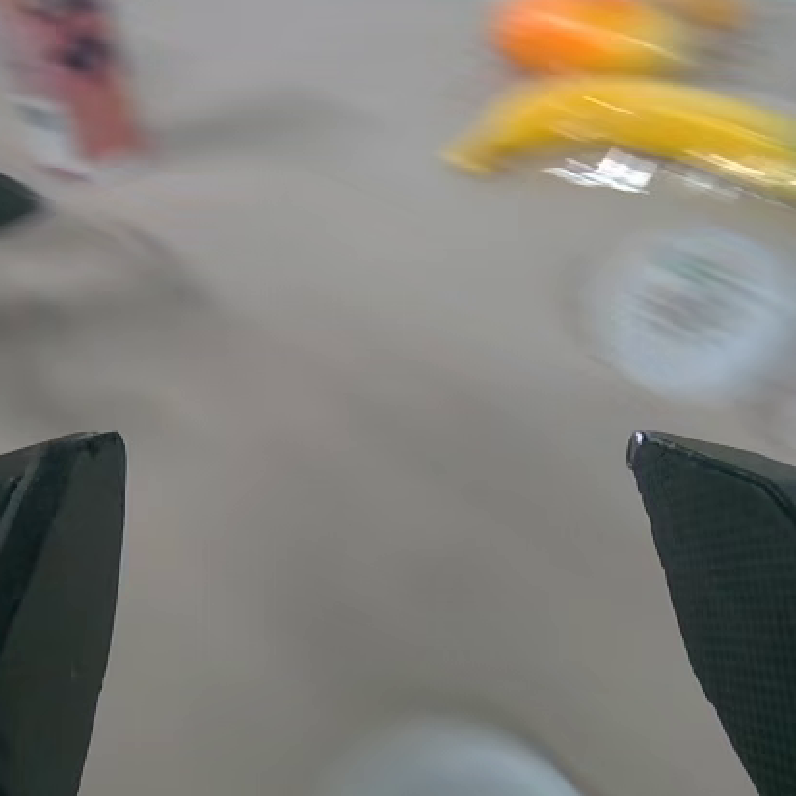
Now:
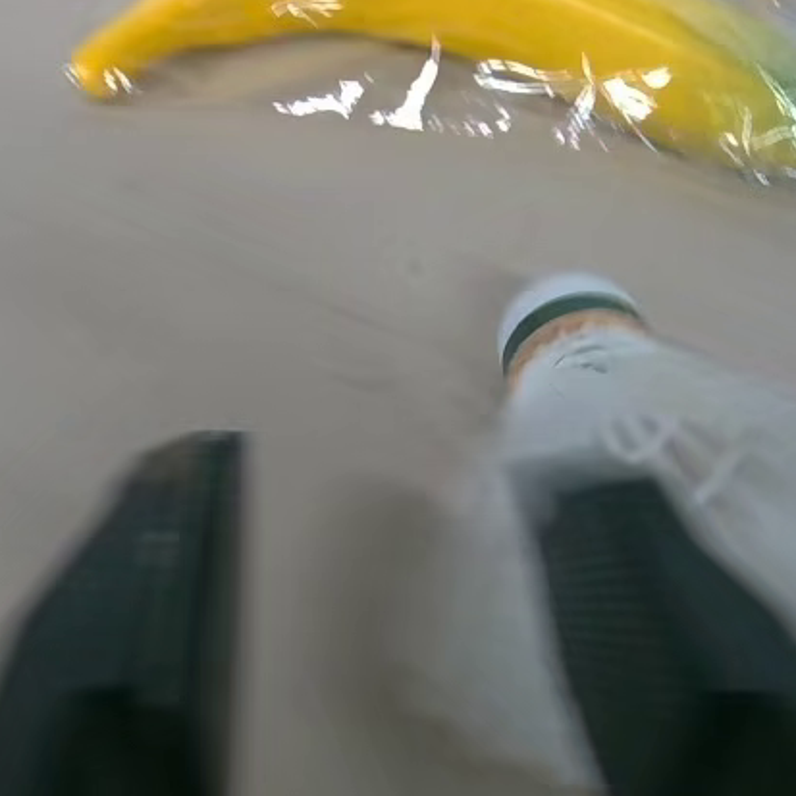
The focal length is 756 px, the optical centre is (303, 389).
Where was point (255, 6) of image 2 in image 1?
[532, 131]
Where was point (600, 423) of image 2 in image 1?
[671, 289]
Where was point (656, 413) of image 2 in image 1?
[696, 285]
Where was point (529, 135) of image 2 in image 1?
[680, 193]
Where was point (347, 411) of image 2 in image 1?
[568, 295]
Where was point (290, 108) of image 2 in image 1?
[548, 181]
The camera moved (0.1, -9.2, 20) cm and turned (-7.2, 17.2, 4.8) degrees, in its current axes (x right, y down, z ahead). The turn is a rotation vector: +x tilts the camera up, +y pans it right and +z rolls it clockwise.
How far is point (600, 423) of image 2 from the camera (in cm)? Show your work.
Match in image 1: (671, 289)
Lens distortion: small
With the camera's turn undone = (671, 289) rotated by (7.2, -17.2, -4.8) degrees = (413, 184)
Parallax in y = 184 - 423 = -239 px
Pixels from centre = 184 - 389 = -205 px
Depth = (focal length × move down - pixels from centre × move ahead) / parallax = (756 × (-9.2) - (-205) × 20) / (-239) = (-6955.2 - (-4100)) / (-239) = -2855.2 / (-239) = 11.9 cm
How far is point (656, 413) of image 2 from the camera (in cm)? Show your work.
Match in image 1: (696, 285)
Lens distortion: small
With the camera's turn undone = (696, 285) rotated by (7.2, -17.2, -4.8) degrees = (433, 179)
Parallax in y = 179 - 413 = -234 px
Pixels from centre = 179 - 389 = -210 px
Depth = (focal length × move down - pixels from centre × move ahead) / parallax = (756 × (-9.2) - (-210) × 20) / (-234) = (-6955.2 - (-4200)) / (-234) = -2755.2 / (-234) = 11.8 cm
